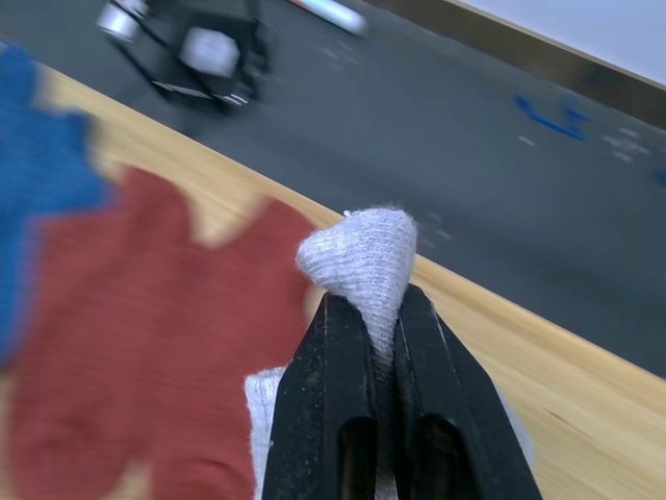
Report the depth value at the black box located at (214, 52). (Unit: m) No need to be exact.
roughly 0.97 m

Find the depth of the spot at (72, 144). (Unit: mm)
roughly 258 mm

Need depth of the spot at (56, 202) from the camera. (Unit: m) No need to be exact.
roughly 0.24 m

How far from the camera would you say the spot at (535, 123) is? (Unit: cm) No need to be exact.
roughly 97 cm

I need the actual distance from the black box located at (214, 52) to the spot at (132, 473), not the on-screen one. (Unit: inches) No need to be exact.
roughly 39 in

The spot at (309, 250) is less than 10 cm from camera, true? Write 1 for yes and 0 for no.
1

